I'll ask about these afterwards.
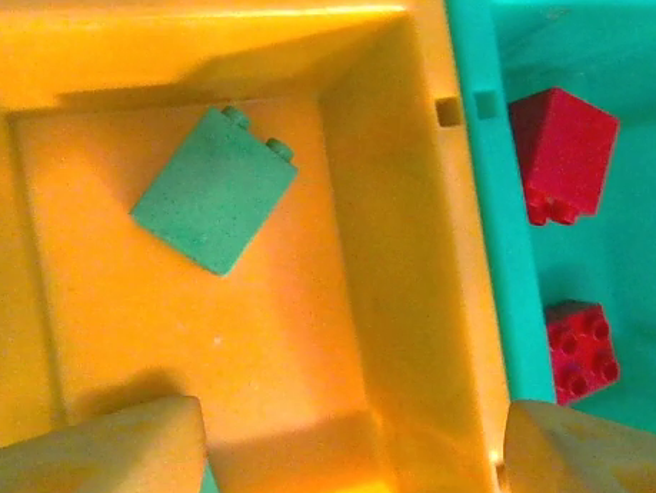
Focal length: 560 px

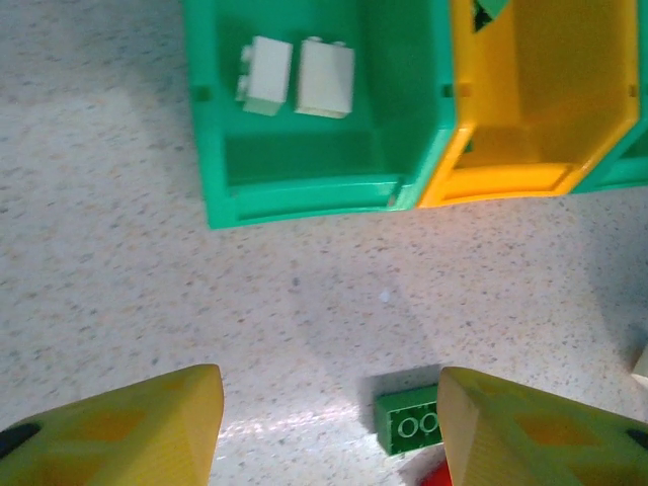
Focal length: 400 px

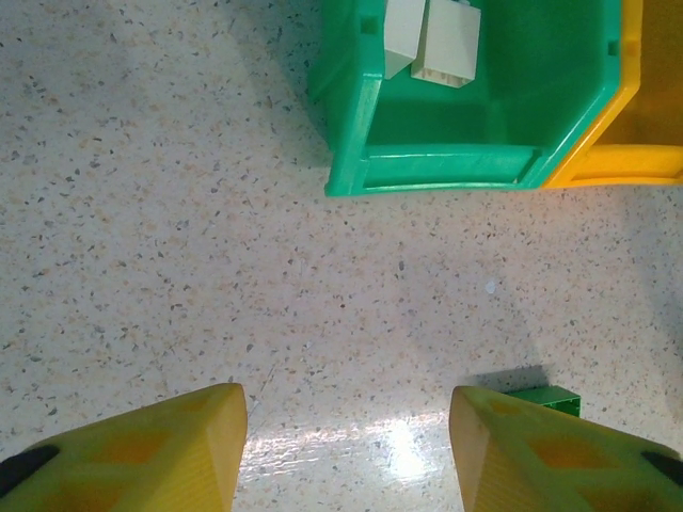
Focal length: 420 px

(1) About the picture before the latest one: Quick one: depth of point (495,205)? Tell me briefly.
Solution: Looking through the camera, point (495,205) is about 29.4 cm away.
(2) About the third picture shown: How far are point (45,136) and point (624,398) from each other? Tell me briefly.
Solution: As the crow flies, point (45,136) to point (624,398) is 39.2 cm.
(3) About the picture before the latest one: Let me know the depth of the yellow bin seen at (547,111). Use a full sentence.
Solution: The picture puts the yellow bin seen at (547,111) at a depth of 27.3 cm.
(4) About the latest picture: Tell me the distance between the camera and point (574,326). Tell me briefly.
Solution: Measured from the camera, point (574,326) is 28.3 cm away.
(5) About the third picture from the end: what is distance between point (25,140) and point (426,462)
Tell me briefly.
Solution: Going straight from point (25,140) to point (426,462) covers 15.5 cm.
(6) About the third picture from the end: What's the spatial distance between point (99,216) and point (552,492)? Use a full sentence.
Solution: The actual distance between point (99,216) and point (552,492) is close to 15.0 cm.
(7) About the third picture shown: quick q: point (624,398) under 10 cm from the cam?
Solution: no
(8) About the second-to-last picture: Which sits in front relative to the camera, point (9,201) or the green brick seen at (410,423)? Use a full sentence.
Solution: For point (9,201) versus the green brick seen at (410,423), closer to the camera is point (9,201).
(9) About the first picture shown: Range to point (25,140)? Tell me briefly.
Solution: The range from the camera to point (25,140) is 16.9 cm.
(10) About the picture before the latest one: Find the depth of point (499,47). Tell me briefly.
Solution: Point (499,47) is at a depth of 28.2 cm.
